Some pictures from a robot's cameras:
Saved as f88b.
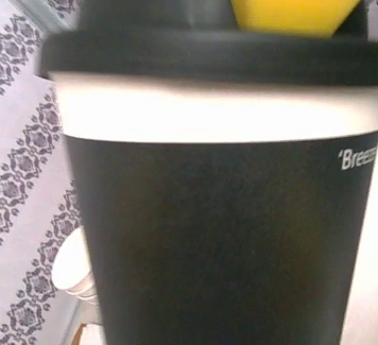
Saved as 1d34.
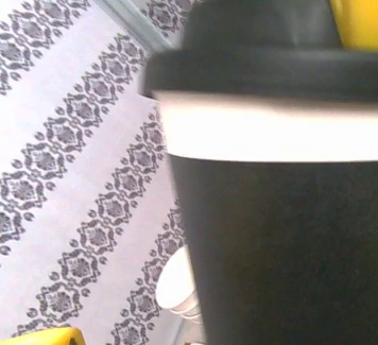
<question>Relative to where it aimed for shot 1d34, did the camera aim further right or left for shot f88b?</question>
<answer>Right</answer>
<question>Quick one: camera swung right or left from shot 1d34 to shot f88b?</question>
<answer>Right</answer>
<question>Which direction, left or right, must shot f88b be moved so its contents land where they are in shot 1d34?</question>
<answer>Right</answer>
